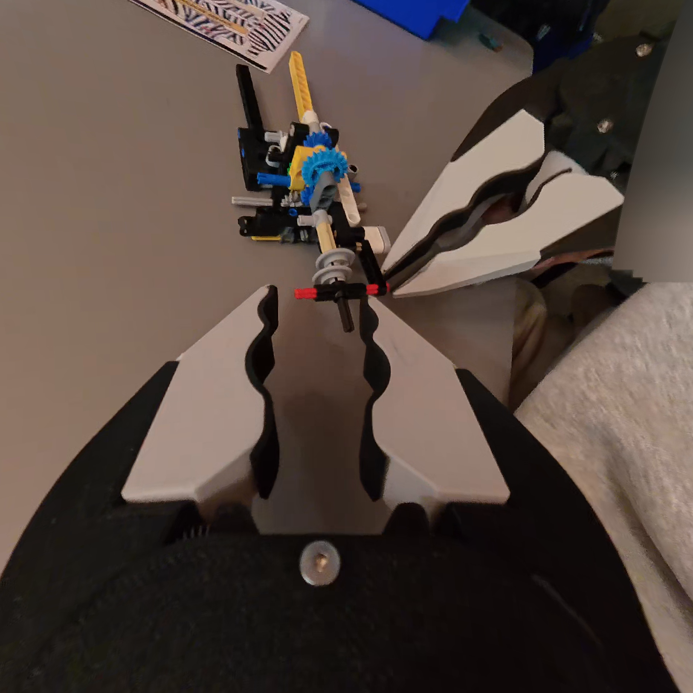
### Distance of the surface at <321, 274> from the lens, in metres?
0.152 metres

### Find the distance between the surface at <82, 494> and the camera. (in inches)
2.4 inches

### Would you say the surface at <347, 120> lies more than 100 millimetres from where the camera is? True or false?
true

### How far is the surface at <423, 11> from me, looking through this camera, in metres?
0.340 metres

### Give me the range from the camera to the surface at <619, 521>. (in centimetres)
15.5 centimetres

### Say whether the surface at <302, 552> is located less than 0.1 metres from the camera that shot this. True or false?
true

